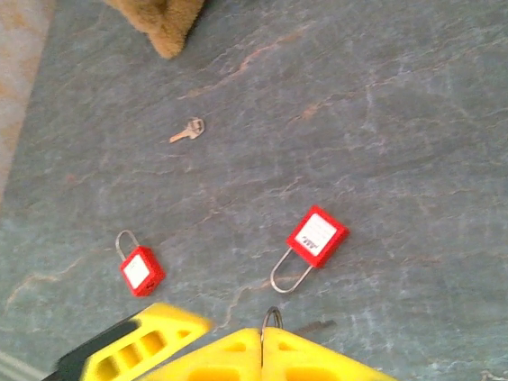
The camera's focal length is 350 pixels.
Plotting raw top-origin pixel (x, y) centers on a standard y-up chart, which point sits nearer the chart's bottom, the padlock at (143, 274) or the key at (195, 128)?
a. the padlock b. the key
b.
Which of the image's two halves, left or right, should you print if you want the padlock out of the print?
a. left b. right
b.
